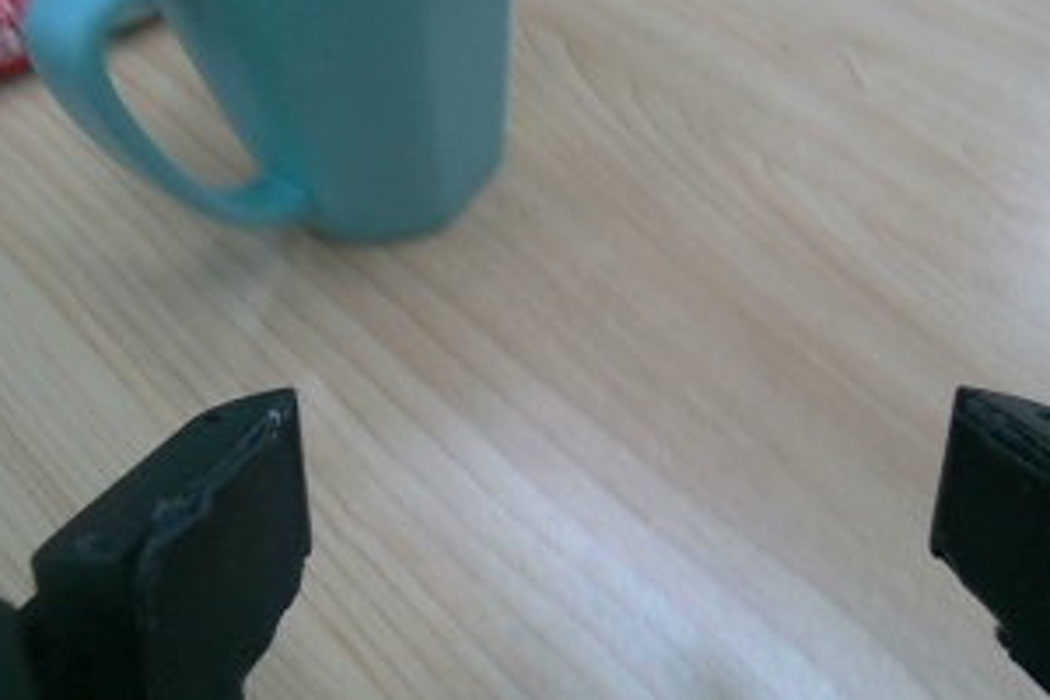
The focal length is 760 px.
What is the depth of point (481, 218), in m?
0.223
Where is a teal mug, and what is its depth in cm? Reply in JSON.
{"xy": [348, 54], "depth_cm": 16.8}
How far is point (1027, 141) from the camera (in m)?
0.237
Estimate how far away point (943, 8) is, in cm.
27.1
